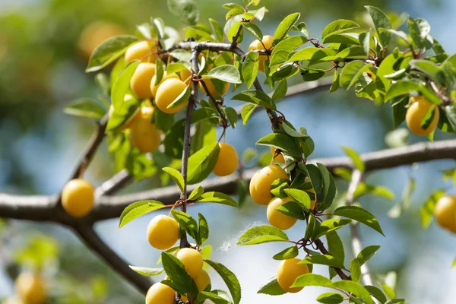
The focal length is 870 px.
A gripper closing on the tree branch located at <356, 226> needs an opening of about 9 mm.
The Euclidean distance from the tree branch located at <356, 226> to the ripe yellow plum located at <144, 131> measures 230 mm.
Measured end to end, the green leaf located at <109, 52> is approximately 50 mm.
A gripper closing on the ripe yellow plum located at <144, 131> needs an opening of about 25 mm.
